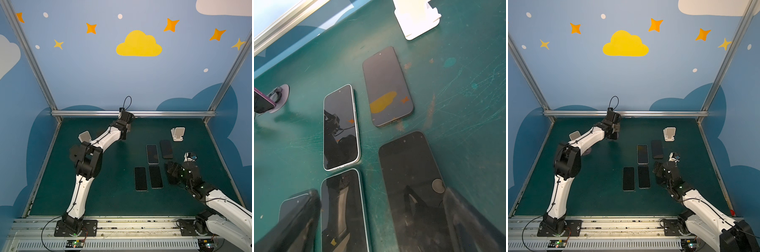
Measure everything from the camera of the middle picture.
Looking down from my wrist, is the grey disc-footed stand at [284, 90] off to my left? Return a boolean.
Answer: True
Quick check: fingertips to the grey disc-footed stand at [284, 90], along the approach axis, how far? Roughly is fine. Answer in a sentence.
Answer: The forward distance from the fingertips along the approach axis to the grey disc-footed stand at [284, 90] is 0.33m.
